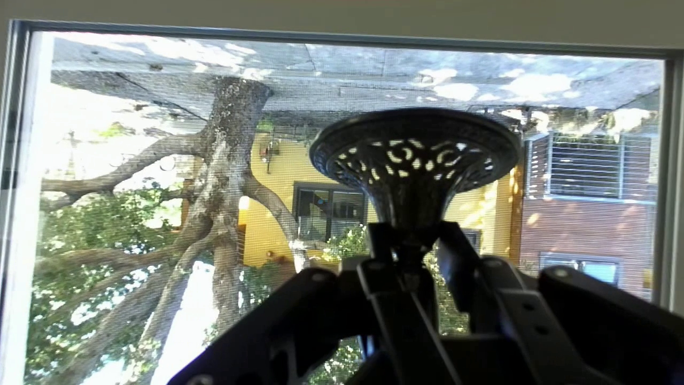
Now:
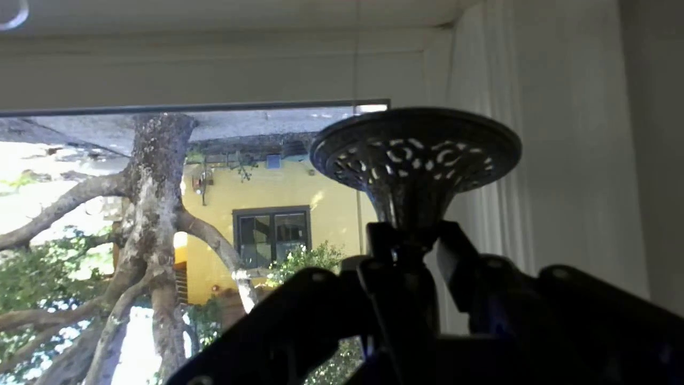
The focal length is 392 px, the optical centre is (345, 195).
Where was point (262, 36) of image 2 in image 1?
out of view
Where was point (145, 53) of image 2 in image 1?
out of view
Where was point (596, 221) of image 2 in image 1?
out of view
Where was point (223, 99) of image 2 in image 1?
[452, 36]
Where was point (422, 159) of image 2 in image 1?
moved
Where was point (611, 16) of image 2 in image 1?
out of view
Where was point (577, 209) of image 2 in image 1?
out of view
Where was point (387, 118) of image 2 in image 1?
moved
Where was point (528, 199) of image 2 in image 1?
out of view
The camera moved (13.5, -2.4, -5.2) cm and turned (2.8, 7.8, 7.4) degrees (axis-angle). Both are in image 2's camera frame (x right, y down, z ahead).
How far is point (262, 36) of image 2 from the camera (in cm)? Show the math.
In image 1: out of view, so can't triangulate
Depth ≈ 35.4 cm
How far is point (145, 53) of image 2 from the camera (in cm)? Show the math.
In image 1: out of view, so can't triangulate
Depth ≈ 34.8 cm
